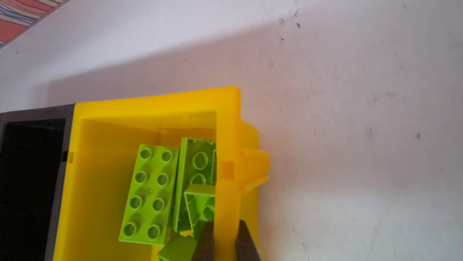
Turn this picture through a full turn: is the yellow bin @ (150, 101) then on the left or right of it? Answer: left
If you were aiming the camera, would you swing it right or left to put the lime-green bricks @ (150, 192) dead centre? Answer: left
